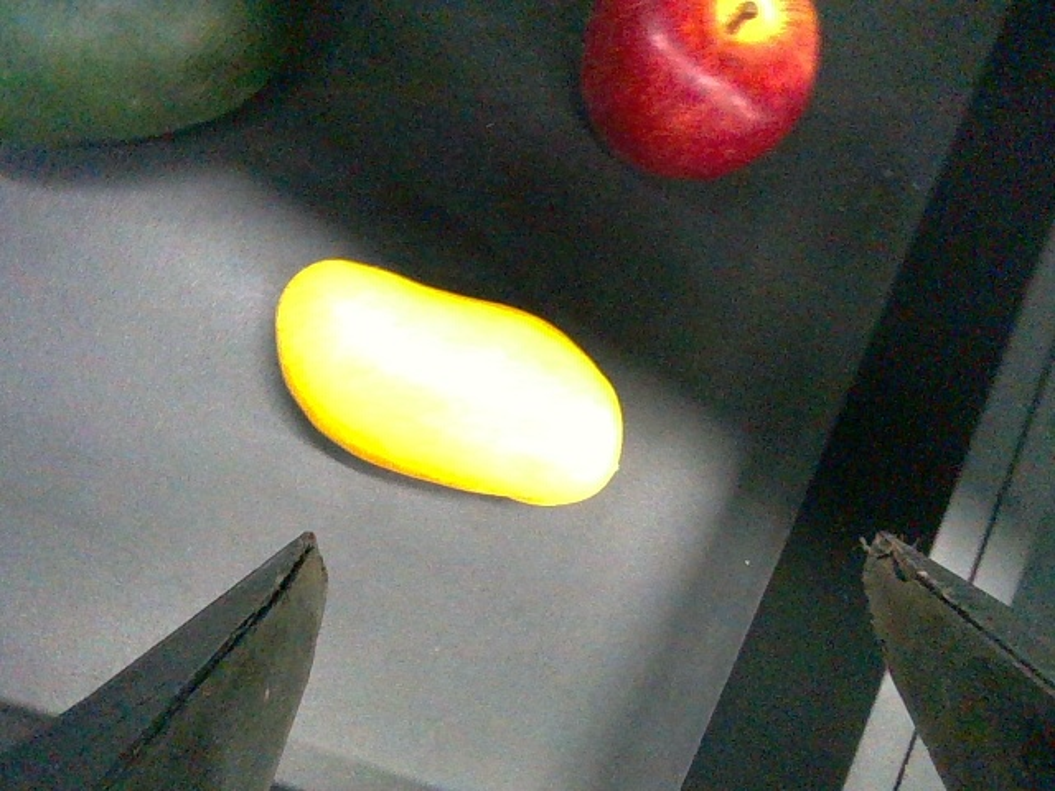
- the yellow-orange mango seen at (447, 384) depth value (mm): 194
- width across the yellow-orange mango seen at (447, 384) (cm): 5.9
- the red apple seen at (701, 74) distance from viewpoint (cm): 20.8
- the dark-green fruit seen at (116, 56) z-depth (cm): 17.2
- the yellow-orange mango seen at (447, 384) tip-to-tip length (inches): 4.4
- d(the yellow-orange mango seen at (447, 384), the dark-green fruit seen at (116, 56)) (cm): 12.3
